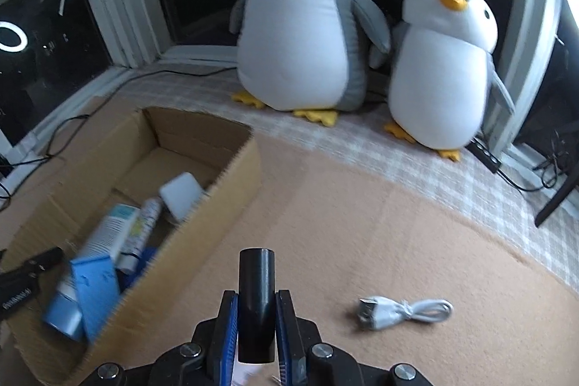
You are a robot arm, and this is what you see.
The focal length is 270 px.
> check: width of the black plastic cylinder < 1 inch? (Y/N)
Y
> Find the distance between the box at pixel 158,143 and the black plastic cylinder at pixel 255,291.
10.7 inches
> closest to cam between the box and the black plastic cylinder?
the black plastic cylinder
